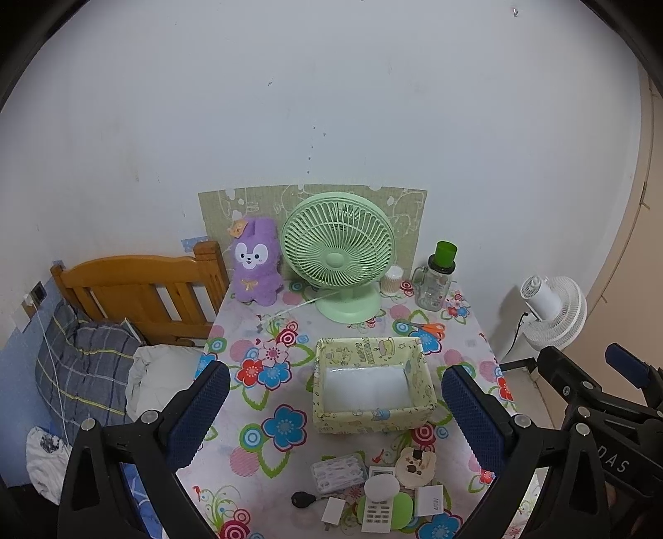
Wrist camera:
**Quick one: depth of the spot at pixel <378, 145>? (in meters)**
0.516 meters

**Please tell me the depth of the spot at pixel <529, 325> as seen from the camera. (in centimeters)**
70.5 centimeters

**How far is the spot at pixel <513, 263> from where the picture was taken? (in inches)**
29.2 inches

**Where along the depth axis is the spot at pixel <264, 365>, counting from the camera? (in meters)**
0.521 meters

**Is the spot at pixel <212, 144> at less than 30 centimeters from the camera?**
Nope

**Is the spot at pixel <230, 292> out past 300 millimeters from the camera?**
Yep

